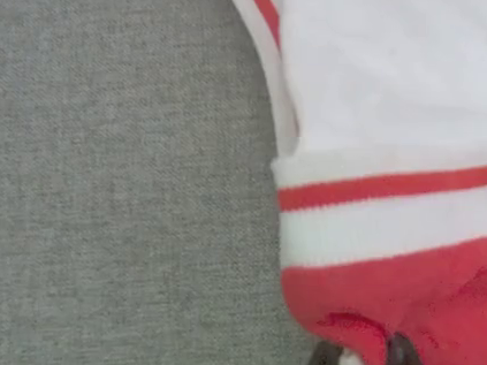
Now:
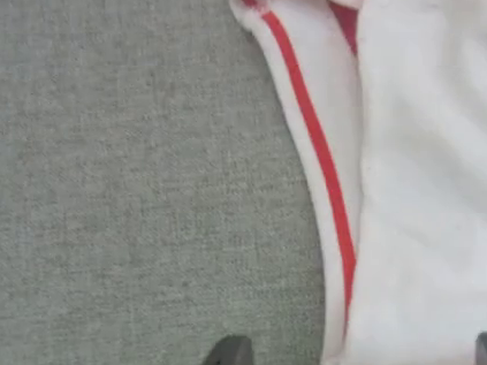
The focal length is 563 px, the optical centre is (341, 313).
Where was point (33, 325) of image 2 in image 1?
out of view
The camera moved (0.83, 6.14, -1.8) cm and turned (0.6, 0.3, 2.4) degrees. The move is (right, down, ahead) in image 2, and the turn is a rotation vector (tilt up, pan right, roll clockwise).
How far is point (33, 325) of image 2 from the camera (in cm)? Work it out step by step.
Same point in image 1: out of view, so can't triangulate
Depth by eye ≈ 14.4 cm
